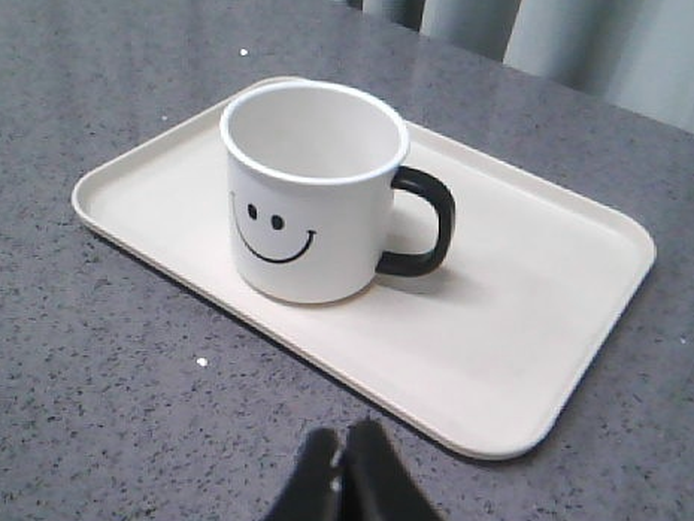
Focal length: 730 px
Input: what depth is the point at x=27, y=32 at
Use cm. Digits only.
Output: 60.7
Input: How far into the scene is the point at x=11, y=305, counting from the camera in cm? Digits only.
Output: 38.2
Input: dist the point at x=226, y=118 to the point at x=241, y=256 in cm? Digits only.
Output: 7.4
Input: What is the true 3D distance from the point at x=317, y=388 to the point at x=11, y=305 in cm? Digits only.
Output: 16.6
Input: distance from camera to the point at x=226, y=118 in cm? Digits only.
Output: 36.4
